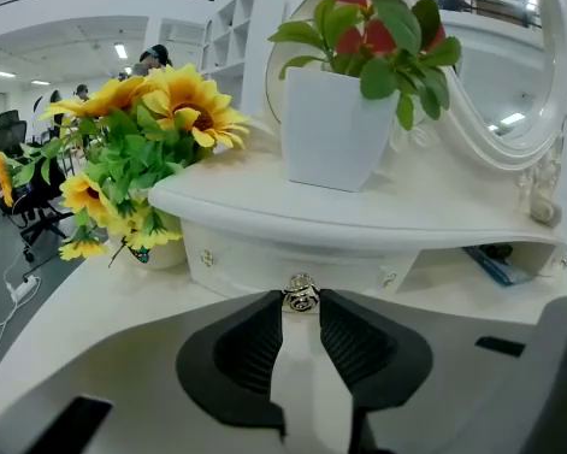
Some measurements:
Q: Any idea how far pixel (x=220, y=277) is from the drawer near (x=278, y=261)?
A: That's roughly 5.2 centimetres.
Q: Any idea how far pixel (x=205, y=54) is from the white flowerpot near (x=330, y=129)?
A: That's roughly 214.5 centimetres.
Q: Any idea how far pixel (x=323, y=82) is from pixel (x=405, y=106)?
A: That's roughly 7.8 centimetres.
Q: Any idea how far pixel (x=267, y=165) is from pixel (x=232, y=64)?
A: That's roughly 154.6 centimetres.
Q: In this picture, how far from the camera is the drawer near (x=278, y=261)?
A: Approximately 11.8 centimetres.
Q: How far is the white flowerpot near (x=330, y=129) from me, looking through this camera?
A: Roughly 9.2 centimetres.
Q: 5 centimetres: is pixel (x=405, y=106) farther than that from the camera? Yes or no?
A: Yes.
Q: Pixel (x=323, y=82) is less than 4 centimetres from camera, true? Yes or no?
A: No.
